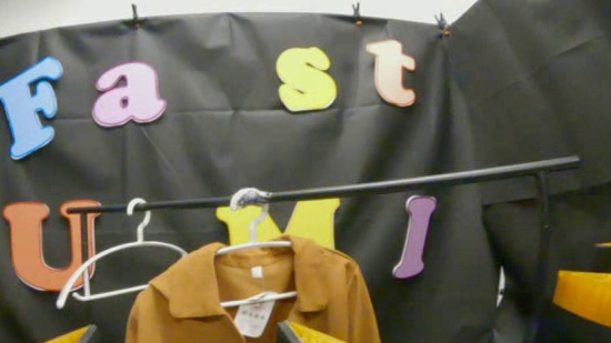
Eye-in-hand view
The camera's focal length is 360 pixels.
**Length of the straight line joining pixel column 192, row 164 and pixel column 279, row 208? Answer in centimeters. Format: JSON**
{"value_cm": 25.8}

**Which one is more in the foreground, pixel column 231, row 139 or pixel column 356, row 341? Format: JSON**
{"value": "pixel column 356, row 341"}

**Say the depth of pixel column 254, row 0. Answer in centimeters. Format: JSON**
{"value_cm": 121.7}

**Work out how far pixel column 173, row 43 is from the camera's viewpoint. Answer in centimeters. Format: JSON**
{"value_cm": 95.0}

